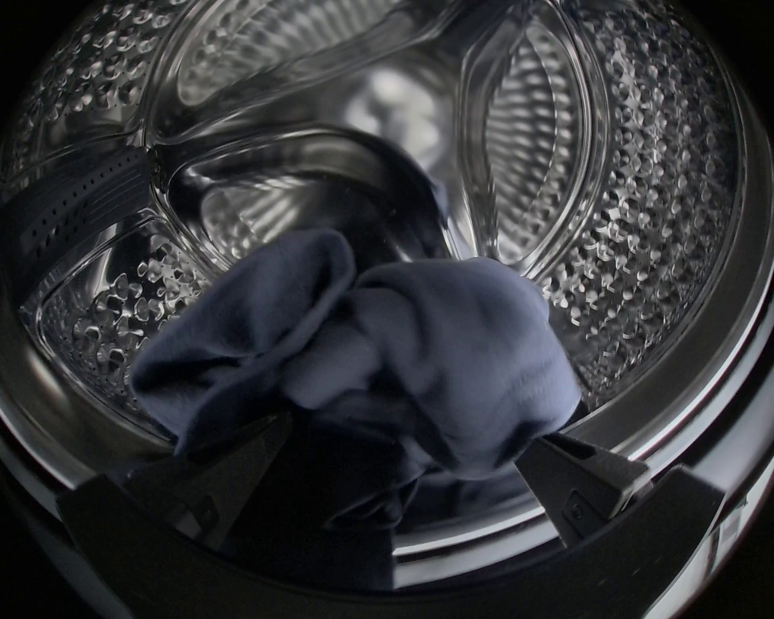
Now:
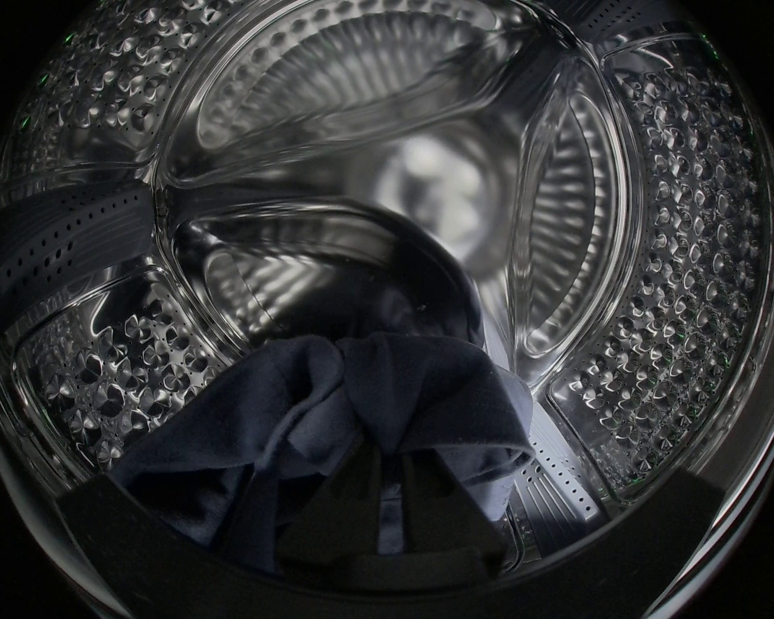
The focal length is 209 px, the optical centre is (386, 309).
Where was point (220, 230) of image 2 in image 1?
[210, 170]
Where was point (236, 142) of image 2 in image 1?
[215, 96]
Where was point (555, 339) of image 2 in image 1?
[525, 249]
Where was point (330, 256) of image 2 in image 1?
[310, 173]
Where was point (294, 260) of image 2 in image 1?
[279, 182]
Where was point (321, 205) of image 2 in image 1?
[297, 132]
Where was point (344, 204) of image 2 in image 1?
[318, 127]
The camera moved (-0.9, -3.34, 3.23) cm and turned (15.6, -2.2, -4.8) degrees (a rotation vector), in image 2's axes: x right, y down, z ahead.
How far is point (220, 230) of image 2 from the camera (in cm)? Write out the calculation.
In image 1: (210, 170)
Lens distortion: too large to triangulate
Depth by eye ≈ 14.5 cm
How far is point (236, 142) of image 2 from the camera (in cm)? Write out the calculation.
In image 1: (215, 96)
Lens distortion: too large to triangulate
Depth by eye ≈ 11.1 cm
